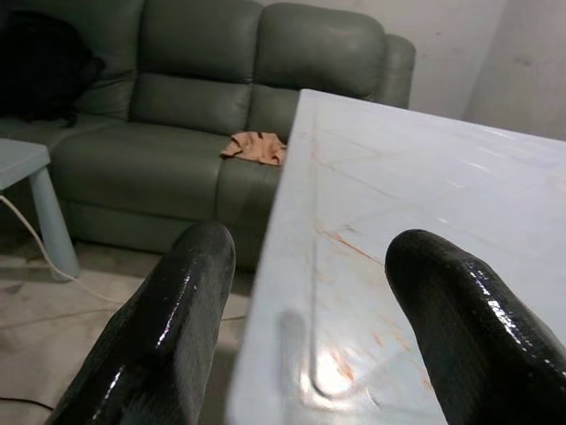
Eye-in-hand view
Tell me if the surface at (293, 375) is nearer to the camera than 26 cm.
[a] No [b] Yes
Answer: [b] Yes
